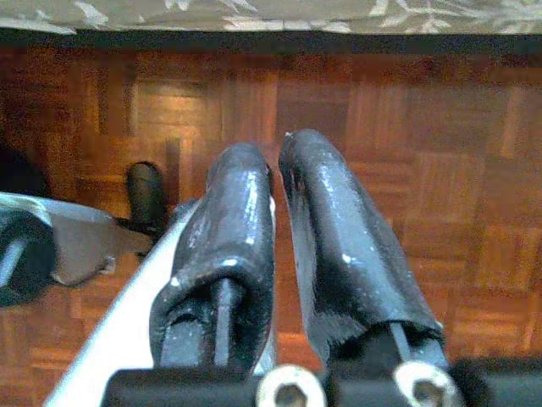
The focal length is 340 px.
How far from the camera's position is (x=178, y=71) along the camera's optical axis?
0.635 m

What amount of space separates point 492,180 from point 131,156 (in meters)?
0.718

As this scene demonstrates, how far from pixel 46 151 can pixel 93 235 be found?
0.373 meters

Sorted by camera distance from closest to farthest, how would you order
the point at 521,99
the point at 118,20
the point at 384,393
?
the point at 384,393, the point at 118,20, the point at 521,99

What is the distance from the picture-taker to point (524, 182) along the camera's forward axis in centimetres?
66.8

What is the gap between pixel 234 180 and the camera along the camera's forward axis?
0.067m

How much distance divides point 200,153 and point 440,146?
470 millimetres

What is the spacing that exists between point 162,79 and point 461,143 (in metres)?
0.590

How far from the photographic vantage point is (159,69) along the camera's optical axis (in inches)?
25.01

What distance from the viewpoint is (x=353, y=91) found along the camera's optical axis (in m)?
0.635

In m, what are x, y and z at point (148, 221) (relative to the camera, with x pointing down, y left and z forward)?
(0.042, 0.237, 0.663)

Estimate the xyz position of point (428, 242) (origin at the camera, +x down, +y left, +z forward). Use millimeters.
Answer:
(86, -327, 693)

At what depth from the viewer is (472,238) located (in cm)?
69.1

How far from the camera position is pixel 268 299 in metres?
0.064

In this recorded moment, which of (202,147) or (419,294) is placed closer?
(419,294)

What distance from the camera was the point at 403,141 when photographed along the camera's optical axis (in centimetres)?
65.4

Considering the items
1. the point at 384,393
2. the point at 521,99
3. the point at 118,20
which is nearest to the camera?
the point at 384,393

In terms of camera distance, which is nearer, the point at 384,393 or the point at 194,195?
the point at 384,393

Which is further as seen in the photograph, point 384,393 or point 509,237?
point 509,237

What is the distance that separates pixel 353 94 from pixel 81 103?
0.521 meters

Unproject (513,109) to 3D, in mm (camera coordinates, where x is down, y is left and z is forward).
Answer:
(-174, -468, 641)

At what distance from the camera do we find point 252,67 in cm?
62.8

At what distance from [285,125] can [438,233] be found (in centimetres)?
38.1
